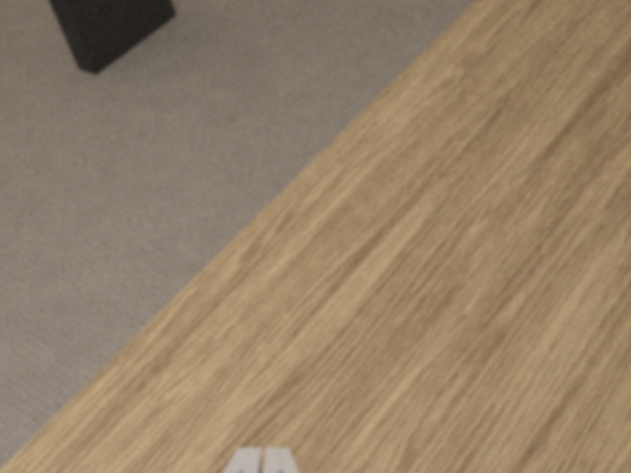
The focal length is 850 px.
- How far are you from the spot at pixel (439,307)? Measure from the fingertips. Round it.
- 39 cm.
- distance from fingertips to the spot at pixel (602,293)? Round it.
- 40 cm.
